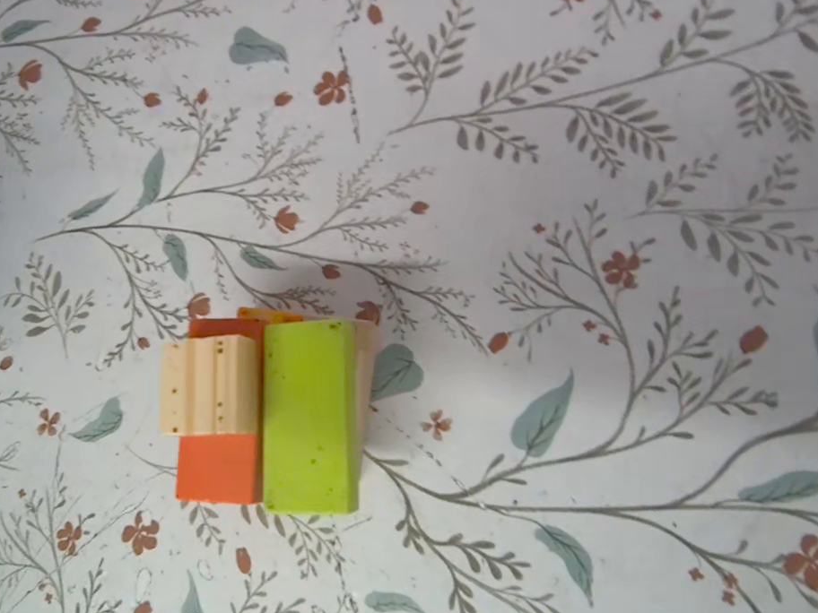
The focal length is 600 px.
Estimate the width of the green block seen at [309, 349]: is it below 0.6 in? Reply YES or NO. NO
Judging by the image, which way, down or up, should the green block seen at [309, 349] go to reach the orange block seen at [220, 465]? down
